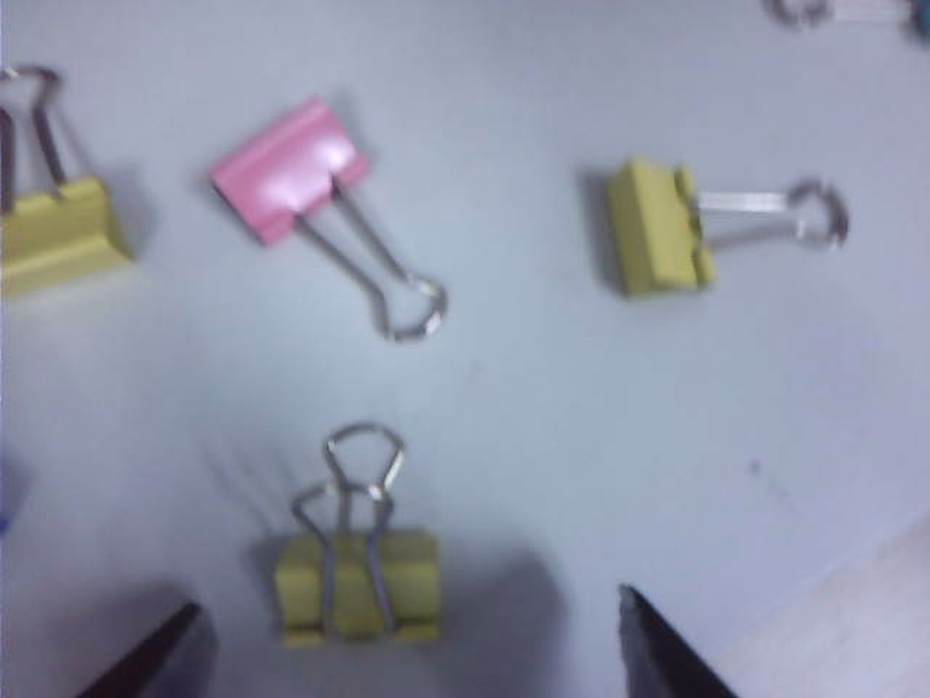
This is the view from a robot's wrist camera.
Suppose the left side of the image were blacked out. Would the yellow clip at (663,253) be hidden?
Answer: No.
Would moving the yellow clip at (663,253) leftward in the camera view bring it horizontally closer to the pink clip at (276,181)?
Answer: Yes.
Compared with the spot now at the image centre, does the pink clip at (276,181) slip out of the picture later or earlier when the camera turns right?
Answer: Earlier.
